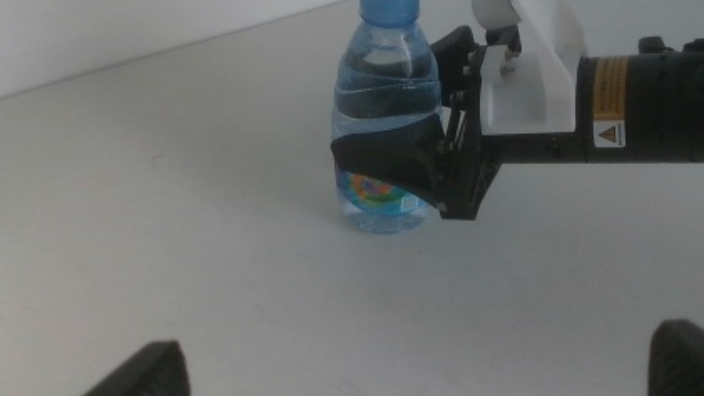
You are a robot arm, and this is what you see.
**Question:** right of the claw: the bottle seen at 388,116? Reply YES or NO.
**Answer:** NO

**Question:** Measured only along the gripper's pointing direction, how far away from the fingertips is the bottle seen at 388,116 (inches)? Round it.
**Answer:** around 12 in

